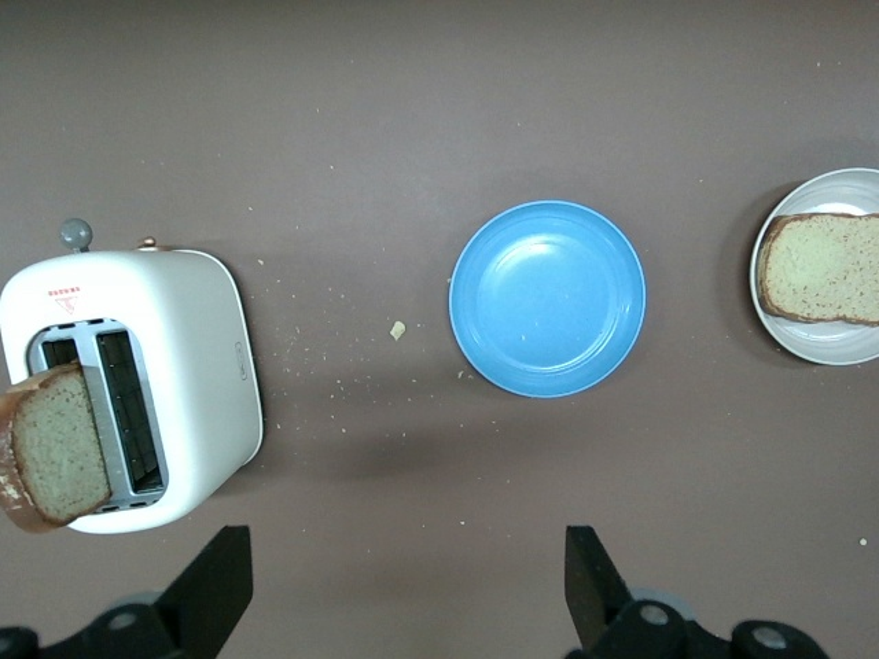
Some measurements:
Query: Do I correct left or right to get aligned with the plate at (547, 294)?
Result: right
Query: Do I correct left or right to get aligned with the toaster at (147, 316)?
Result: left
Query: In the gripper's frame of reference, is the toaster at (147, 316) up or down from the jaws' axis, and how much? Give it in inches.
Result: up: 2.2
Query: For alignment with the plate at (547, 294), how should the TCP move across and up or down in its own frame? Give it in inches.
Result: right: 4.5 and up: 2.8
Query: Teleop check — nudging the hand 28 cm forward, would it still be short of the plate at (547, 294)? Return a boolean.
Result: true
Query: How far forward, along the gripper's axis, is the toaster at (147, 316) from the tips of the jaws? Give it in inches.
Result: 9.3
